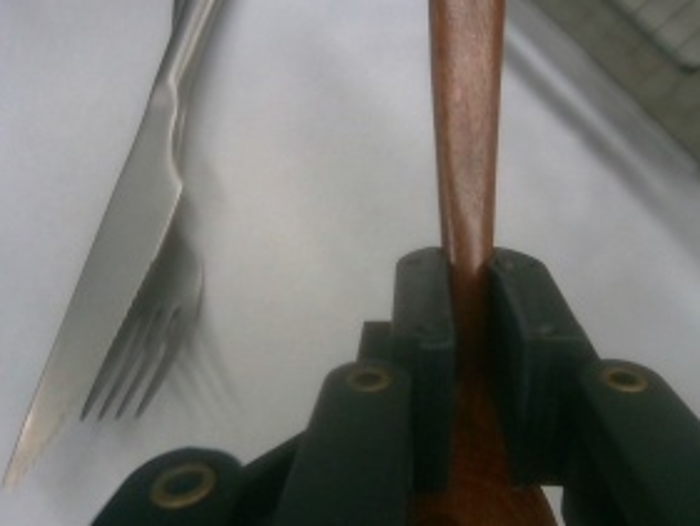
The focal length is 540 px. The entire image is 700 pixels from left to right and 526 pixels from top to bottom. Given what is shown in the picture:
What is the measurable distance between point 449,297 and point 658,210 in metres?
0.128

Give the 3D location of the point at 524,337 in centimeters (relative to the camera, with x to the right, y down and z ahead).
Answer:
(2.3, 1.0, 6.9)

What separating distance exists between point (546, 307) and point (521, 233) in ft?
0.348

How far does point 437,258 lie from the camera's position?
0.092m

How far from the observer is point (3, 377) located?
192 millimetres

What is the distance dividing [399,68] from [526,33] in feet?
0.158

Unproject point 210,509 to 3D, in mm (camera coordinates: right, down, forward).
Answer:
(-13, 24, 54)

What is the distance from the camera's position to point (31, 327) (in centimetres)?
19.4

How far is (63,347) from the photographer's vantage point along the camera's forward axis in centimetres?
16.7

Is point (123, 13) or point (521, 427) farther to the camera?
point (123, 13)

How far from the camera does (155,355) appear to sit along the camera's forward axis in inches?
7.00

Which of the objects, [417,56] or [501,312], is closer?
[501,312]

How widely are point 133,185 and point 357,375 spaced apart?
0.137 m

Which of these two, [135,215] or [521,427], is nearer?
[521,427]

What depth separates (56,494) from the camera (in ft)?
0.595

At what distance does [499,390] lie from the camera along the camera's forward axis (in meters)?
0.081

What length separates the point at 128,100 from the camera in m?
0.206
